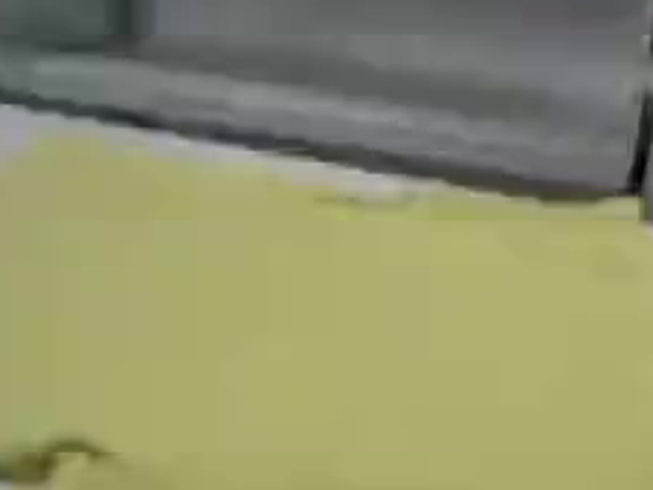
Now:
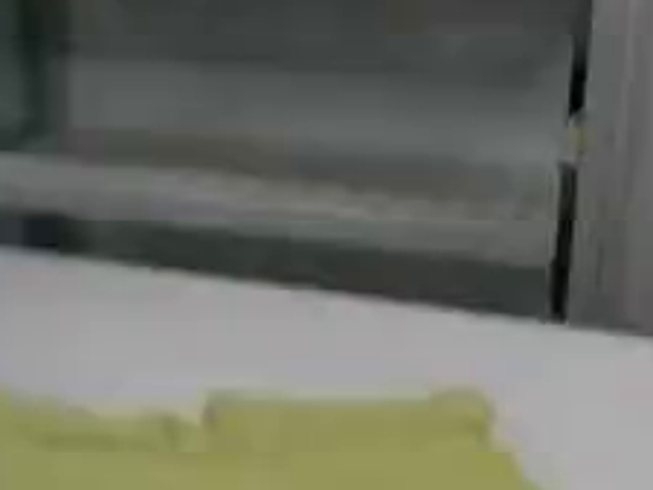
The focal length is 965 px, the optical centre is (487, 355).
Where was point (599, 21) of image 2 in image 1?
out of view
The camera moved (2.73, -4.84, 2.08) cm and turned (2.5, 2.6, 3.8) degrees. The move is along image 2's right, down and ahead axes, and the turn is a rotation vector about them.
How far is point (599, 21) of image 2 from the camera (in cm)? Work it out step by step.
Same point in image 1: out of view, so can't triangulate
Depth ≈ 140.3 cm
